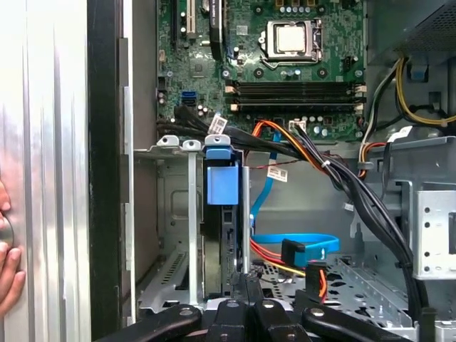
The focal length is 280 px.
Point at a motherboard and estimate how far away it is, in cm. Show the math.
Position in the image: (243, 60)
Opposite edges: (158, 71), (363, 71)
Size in the image = 363 - 158 = 205 px
True size ≈ 24.2 cm
Distance = focal length · true size / size in the image = 280 · 24.2 / 205 = 33.1 cm
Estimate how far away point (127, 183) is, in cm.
18.5
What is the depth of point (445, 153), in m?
0.21
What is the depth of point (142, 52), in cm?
28.7
